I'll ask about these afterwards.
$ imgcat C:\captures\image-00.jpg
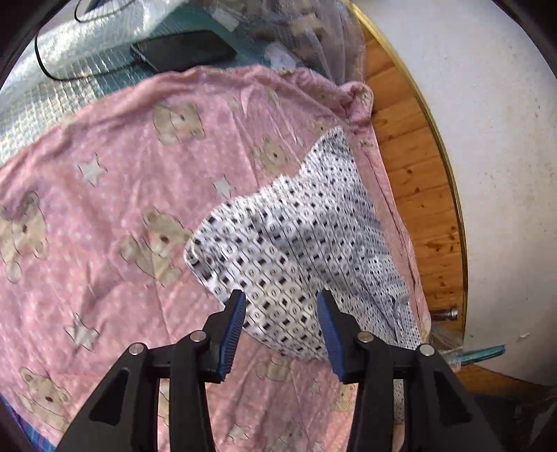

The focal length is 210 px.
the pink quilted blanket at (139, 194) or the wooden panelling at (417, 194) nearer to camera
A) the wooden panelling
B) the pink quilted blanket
B) the pink quilted blanket
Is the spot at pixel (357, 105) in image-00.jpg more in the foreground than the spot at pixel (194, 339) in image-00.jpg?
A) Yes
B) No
B) No
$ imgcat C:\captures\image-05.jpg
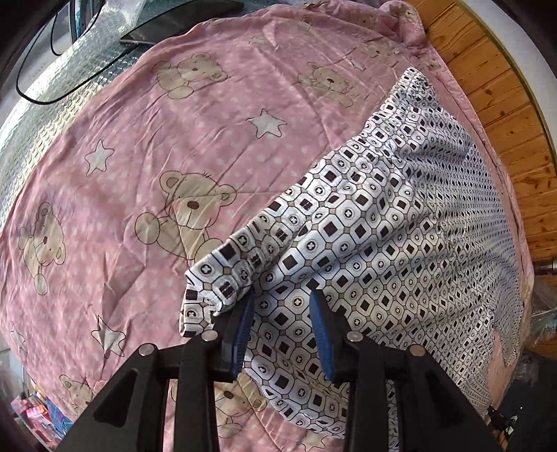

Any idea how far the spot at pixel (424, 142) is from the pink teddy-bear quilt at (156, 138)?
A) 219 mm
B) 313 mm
A) 219 mm
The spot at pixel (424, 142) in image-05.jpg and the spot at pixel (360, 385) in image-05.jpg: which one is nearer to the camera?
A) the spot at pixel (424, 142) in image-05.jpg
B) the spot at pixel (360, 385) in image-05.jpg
B) the spot at pixel (360, 385) in image-05.jpg
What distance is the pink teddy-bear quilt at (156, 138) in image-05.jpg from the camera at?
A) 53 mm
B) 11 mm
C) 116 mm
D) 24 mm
C) 116 mm
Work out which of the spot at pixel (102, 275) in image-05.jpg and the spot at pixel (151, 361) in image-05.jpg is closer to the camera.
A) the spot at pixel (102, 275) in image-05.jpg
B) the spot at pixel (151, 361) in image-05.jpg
B) the spot at pixel (151, 361) in image-05.jpg
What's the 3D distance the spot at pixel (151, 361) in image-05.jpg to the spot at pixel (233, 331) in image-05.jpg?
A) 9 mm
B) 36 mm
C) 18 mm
B) 36 mm
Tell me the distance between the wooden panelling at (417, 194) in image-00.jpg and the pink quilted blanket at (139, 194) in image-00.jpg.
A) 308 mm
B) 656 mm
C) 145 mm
B) 656 mm
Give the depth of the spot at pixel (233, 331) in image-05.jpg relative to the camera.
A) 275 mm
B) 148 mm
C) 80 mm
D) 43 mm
C) 80 mm
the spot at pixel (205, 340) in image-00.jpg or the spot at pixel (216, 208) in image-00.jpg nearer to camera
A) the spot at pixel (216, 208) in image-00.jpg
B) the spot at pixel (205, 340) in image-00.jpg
B) the spot at pixel (205, 340) in image-00.jpg
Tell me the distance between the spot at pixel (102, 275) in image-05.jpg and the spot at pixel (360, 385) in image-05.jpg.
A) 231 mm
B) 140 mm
B) 140 mm
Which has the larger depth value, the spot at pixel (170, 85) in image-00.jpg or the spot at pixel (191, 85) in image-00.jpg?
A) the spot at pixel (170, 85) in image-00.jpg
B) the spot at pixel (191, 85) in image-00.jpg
B) the spot at pixel (191, 85) in image-00.jpg
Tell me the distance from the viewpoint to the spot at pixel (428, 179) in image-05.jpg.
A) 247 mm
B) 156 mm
B) 156 mm
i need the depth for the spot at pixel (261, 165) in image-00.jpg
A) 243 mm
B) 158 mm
A) 243 mm
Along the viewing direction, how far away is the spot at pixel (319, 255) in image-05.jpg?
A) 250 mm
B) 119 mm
B) 119 mm
